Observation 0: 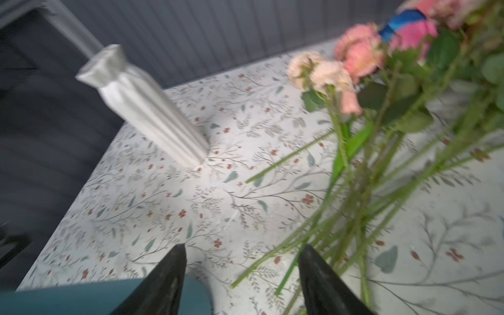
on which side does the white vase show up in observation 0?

Left.

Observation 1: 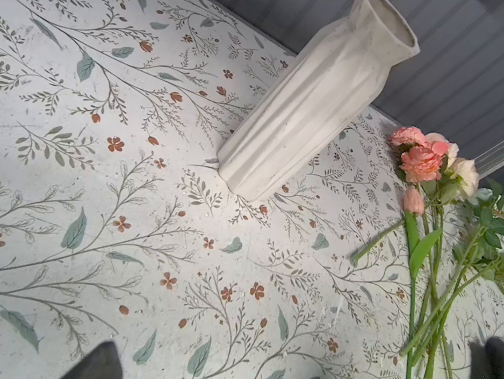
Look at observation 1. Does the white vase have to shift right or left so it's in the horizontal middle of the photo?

Left.

